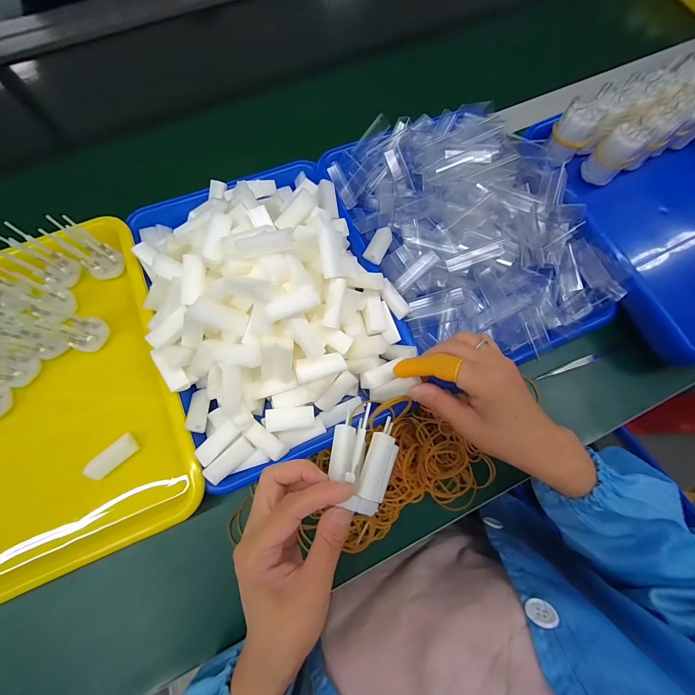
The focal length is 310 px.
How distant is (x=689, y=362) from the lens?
32.4 centimetres

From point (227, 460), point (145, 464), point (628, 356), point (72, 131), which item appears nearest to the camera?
point (227, 460)

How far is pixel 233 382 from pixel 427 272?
224 mm

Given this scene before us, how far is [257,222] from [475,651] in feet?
1.227

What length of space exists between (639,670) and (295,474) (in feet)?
0.769

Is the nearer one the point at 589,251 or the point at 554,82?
the point at 589,251

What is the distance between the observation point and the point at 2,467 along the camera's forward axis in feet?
1.079

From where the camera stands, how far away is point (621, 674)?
17.9 centimetres

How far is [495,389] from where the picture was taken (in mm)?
230

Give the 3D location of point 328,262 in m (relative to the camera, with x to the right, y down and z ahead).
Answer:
(-0.017, -0.076, 0.276)

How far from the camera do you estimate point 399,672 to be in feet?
0.663

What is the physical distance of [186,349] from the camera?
29.0 centimetres

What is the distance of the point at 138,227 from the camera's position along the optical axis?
0.360m

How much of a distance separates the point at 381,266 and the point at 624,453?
0.308 metres

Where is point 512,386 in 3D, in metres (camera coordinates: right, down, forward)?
(0.125, 0.029, 0.233)

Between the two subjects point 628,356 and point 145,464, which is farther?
point 145,464

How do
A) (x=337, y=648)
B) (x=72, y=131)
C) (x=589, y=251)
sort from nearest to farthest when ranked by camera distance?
(x=337, y=648) < (x=589, y=251) < (x=72, y=131)

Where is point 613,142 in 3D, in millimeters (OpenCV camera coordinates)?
(299, -230, 347)

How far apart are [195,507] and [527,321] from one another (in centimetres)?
37.1

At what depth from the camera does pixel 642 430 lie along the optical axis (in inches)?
45.04

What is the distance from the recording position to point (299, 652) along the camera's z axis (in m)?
0.190

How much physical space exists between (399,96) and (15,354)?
1.753 metres
